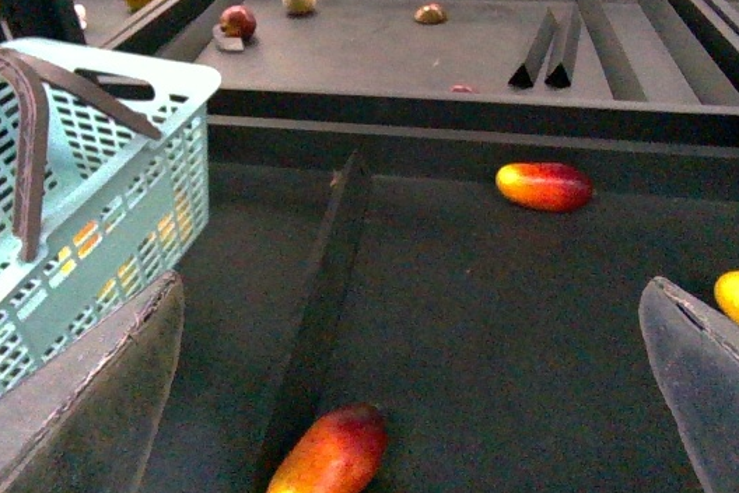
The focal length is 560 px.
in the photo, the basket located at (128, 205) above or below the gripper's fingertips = above
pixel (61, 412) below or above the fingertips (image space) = below
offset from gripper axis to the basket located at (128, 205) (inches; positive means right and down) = -8.0, 7.1
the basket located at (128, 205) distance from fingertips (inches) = 15.9
